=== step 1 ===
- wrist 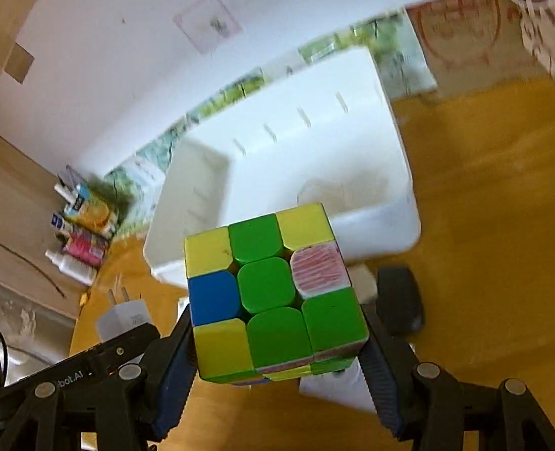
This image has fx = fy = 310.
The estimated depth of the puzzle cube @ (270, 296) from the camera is 0.100 m.
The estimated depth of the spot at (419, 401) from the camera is 0.066 m.
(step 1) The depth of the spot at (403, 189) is 0.199 m.
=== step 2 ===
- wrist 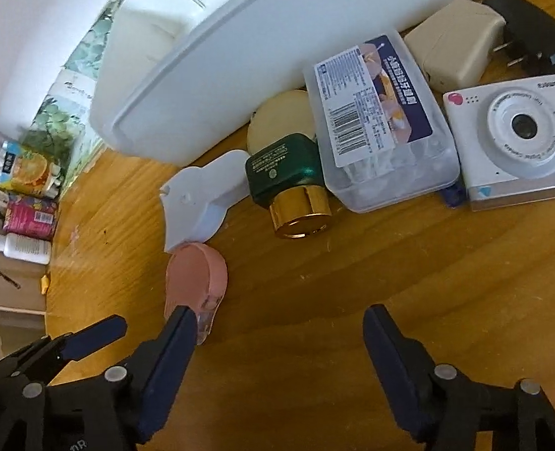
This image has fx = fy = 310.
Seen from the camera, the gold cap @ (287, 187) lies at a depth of 0.144 m.
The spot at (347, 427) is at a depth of 0.134 m.
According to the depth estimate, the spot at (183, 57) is 0.143 m from the camera.
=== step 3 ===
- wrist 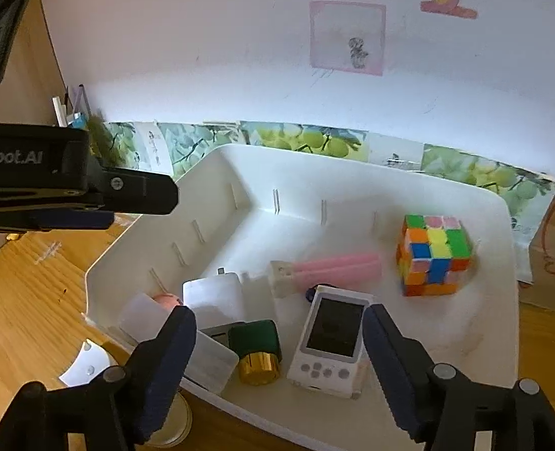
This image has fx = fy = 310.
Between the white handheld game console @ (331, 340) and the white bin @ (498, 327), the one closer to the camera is the white bin.
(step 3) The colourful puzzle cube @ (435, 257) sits 0.230 m from the camera.
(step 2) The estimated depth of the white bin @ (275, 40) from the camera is 0.149 m.
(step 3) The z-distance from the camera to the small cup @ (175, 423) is 0.191 m.
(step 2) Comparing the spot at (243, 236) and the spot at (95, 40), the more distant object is the spot at (95, 40).
